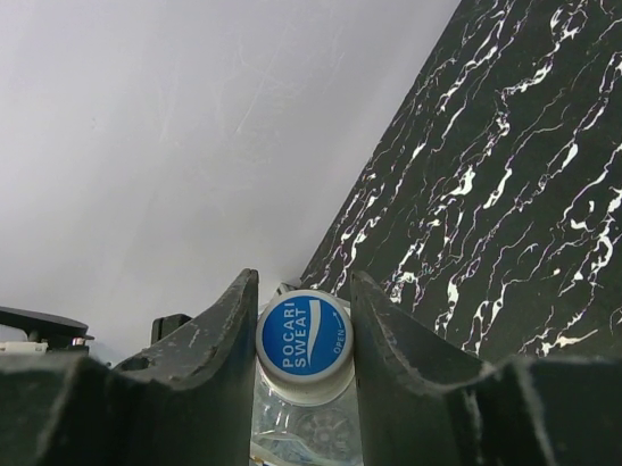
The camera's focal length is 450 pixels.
For the blue-white label at [305, 333], the width is 23 mm.
The bottle at [305, 419] sits 144 mm from the camera.
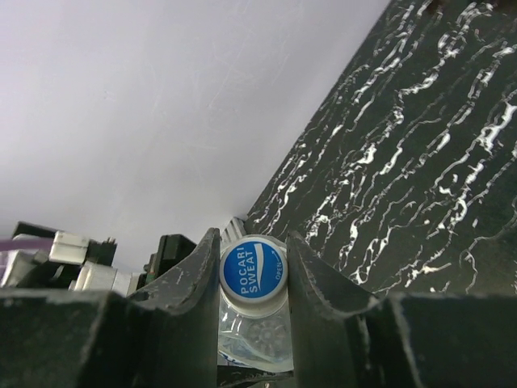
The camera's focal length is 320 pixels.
The blue-white label at [254, 266] sits 128 mm from the camera.
